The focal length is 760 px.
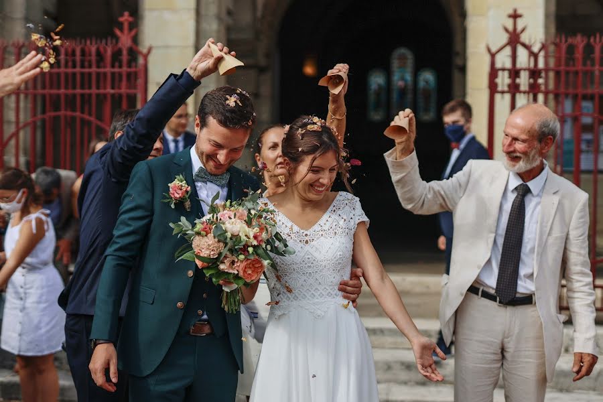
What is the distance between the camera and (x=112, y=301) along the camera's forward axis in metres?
2.96

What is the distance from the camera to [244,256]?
2756mm

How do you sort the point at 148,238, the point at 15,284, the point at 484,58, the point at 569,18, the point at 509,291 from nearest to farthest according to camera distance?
1. the point at 148,238
2. the point at 509,291
3. the point at 15,284
4. the point at 484,58
5. the point at 569,18

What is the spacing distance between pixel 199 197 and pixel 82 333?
3.27 ft

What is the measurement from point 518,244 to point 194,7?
5.88 m

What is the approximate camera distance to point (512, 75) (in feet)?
21.8

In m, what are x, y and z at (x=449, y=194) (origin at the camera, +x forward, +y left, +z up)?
(3.99, -0.78, 0.03)

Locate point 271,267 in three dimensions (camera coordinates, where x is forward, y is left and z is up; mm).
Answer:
(3072, 123, -268)

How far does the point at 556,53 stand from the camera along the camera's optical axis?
670cm

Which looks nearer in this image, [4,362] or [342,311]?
[342,311]

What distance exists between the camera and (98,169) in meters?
3.71

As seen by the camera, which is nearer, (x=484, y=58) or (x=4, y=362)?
(x=4, y=362)

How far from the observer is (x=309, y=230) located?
3.12m

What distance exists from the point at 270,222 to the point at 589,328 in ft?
6.16

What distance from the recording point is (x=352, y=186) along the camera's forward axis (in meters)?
3.53

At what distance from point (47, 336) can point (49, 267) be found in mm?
482

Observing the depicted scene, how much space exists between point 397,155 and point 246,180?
85cm

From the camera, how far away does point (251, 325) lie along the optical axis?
12.3 ft

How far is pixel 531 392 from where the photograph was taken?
375cm

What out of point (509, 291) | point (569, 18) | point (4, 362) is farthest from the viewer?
point (569, 18)

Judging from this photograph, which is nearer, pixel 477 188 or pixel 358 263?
pixel 358 263

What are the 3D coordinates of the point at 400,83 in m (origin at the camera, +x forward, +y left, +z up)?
(27.89, -3.61, 4.29)

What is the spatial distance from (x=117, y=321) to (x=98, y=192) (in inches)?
33.2
